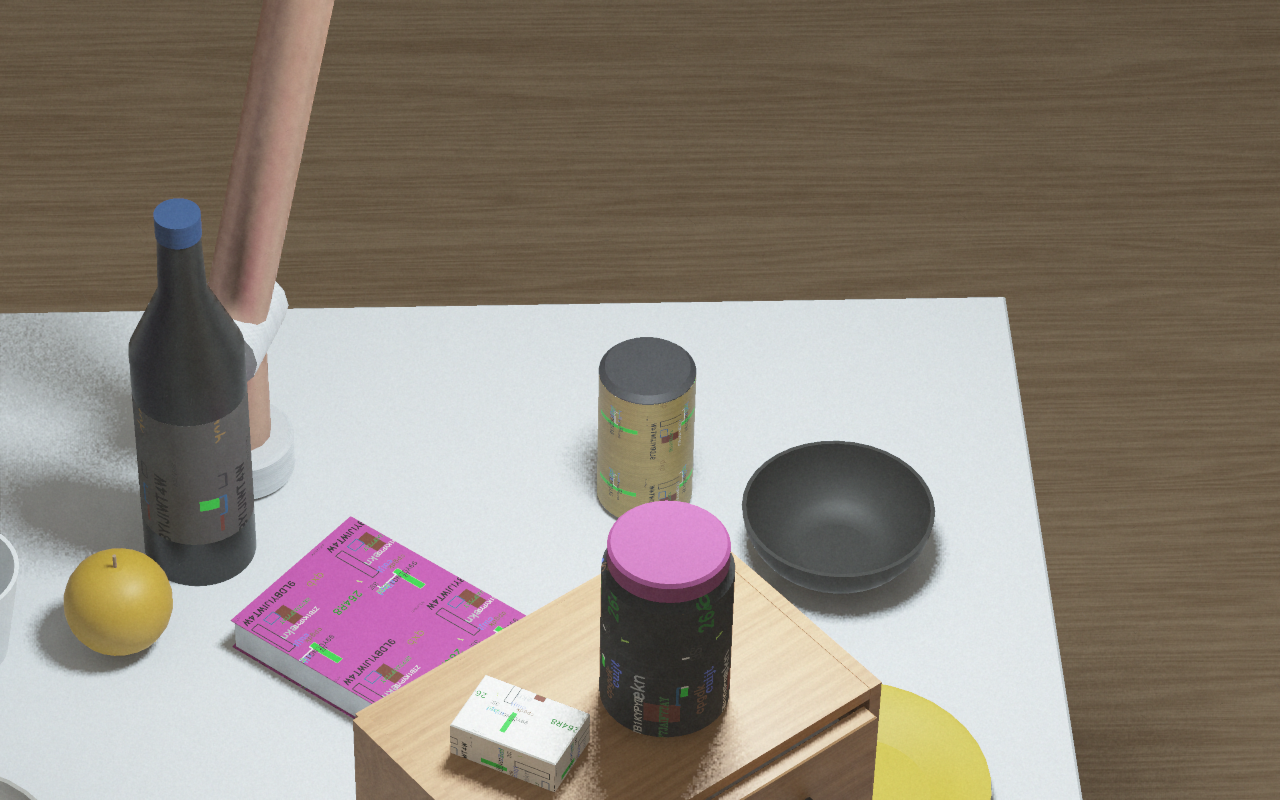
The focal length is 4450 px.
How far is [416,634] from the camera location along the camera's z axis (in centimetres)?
294.3

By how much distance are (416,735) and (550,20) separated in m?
2.36

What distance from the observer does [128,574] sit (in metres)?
2.92

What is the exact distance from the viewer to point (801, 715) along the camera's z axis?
100.79 inches

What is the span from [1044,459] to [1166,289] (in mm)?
287

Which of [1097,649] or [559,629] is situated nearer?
[559,629]

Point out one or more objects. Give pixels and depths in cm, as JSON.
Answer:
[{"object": "book", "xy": [364, 618], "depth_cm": 295.3}, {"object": "can", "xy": [645, 424], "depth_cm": 298.7}]

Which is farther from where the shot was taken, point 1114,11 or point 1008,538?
point 1114,11

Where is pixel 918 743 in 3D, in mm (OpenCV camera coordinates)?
(182, 224, 2904)

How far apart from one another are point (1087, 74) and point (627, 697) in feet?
7.74

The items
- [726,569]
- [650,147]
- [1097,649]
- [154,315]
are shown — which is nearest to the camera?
[726,569]

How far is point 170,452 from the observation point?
292.3 cm

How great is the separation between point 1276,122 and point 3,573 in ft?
6.99

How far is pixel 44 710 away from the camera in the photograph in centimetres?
292.3

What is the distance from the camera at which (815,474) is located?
306.2 centimetres

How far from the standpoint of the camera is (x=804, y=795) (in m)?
2.57

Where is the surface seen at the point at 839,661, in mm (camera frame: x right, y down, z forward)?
(116, 152, 2591)

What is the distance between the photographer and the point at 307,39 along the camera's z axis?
2.79 m
